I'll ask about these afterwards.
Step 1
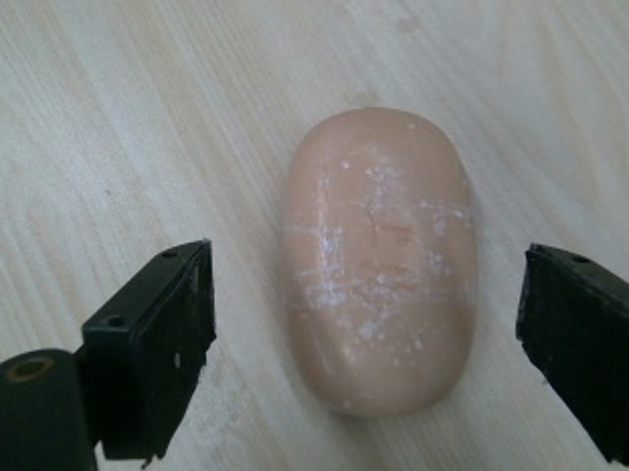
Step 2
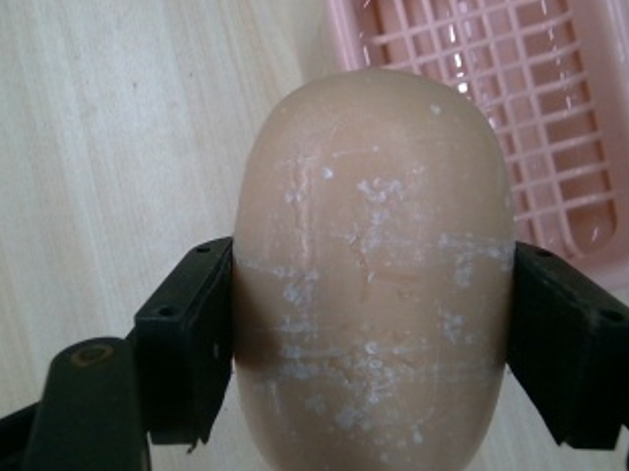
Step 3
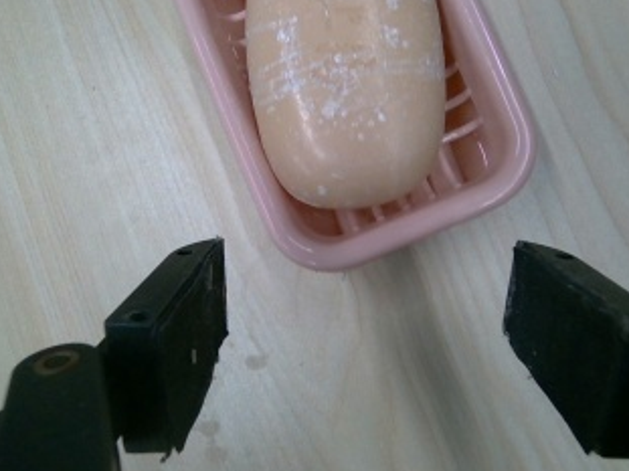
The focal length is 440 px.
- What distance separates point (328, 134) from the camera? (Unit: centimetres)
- ~12.0 centimetres.
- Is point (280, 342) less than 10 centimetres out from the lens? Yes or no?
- No.
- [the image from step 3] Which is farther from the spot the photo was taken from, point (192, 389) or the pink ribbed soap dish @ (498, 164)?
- The pink ribbed soap dish @ (498, 164).
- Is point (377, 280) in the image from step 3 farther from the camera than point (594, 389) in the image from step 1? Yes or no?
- Yes.
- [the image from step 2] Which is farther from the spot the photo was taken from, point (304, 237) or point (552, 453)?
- Point (552, 453).
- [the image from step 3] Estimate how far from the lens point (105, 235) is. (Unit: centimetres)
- ~17.5 centimetres.
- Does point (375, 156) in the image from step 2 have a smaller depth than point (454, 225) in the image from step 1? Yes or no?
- Yes.
